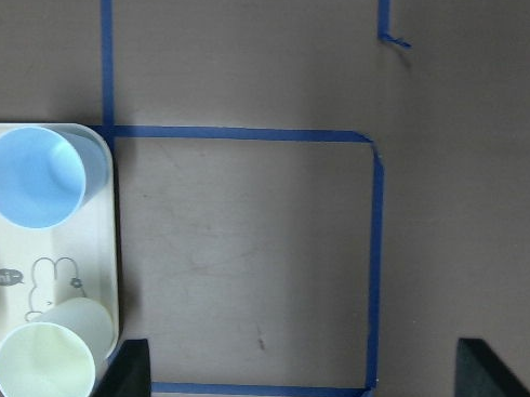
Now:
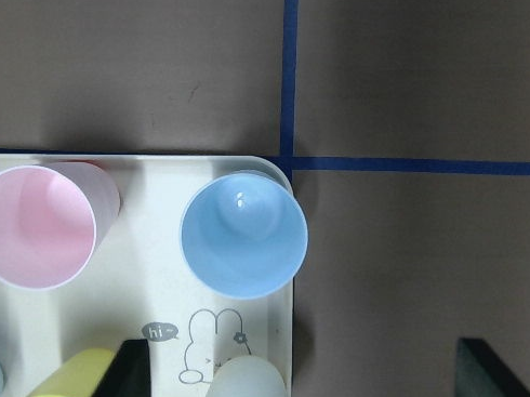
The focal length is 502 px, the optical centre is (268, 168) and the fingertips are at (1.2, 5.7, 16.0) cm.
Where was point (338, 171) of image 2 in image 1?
[151, 138]
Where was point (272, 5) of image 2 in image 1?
out of view
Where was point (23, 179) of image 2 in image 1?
out of view
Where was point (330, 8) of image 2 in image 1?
[138, 0]
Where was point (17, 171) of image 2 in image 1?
out of view
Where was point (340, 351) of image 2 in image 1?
[162, 297]
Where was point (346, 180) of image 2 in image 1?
[159, 145]
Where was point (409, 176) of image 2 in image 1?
[213, 142]
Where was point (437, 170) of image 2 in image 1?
[237, 136]
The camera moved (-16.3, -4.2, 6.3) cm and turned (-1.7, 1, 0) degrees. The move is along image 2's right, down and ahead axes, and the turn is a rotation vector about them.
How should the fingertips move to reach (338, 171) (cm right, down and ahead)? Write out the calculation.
Same point in image 1: (151, 138)
Lens distortion: small
Corrected for the turn = (151, 138) rotated by (1.7, -1, 0) degrees = (141, 123)
Parallax in x = 141 − 338 = -197 px
Pixels from centre = 141 − 268 = -127 px
Depth = (focal length × move right − pixels from centre × move ahead) / parallax = (502 × (-16.3) − (-127) × 6.3) / (-197) = (-8182.6 − (-800.1)) / (-197) = -7382.5 / (-197) = 37.5 cm
Right of the camera = (x − centre x) × depth / focal length = (338 − 268) × 37.5 / 502 = 5.2 cm
Down from the camera = (y − centre y) × depth / focal length = (171 − 168) × 37.5 / 502 = 0.2 cm
From the fingertips = (right, down, depth) − fingertips = (5.2, 0.2, 37.5) − (1.2, 5.7, 16.0) = (4.0, -5.5, 21.5) cm
If I closed now, would that point be between the fingertips? no
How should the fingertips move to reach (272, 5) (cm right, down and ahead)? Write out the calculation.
Same point in image 1: out of view, so can't triangulate
Estimated depth ≈ 36.1 cm
Right of the camera = (x − centre x) × depth / focal length = (272 − 268) × 36.1 / 502 = 0.3 cm
Down from the camera = (y − centre y) × depth / focal length = (5 − 168) × 36.1 / 502 = -11.7 cm
From the fingertips = (right, down, depth) − fingertips = (0.3, -11.7, 36.1) − (1.2, 5.7, 16.0) = (-0.9, -17.4, 20.1) cm
If I closed now, would that point be between the fingertips? no
